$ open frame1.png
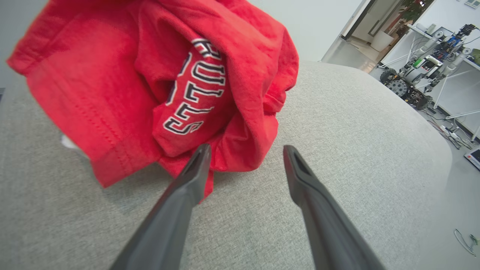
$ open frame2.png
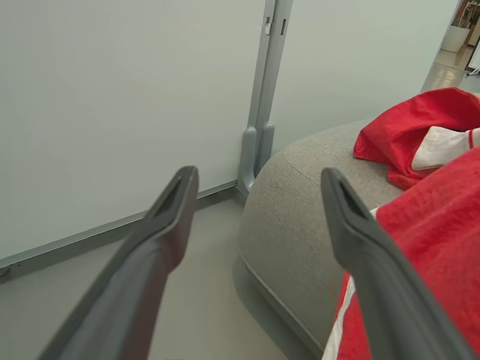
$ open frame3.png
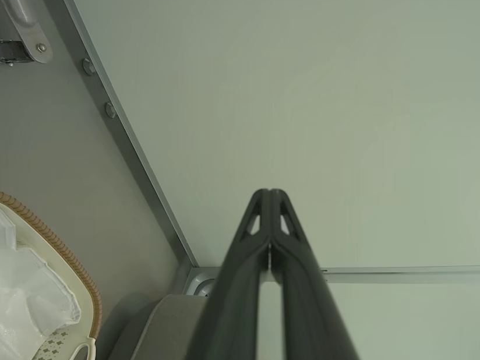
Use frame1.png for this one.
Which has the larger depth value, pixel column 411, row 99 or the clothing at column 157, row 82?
pixel column 411, row 99
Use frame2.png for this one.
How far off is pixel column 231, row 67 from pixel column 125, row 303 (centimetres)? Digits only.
64.2
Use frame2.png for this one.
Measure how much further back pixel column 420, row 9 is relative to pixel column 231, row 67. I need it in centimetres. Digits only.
33.5
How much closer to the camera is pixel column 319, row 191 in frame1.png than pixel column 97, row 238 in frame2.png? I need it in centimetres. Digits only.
65.4
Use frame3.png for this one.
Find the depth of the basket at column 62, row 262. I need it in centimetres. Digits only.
41.5
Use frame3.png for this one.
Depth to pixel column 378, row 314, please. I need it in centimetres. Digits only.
89.7
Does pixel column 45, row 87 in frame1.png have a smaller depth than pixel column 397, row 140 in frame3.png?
yes
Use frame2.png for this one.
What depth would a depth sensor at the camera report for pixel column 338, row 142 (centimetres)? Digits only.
50.4
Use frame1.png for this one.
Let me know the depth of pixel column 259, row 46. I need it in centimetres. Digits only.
10.1
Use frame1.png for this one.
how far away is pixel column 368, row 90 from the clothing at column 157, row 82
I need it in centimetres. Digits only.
61.3
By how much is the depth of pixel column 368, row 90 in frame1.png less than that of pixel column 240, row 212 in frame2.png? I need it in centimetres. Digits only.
33.2
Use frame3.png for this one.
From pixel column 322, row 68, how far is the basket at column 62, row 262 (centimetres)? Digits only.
52.4
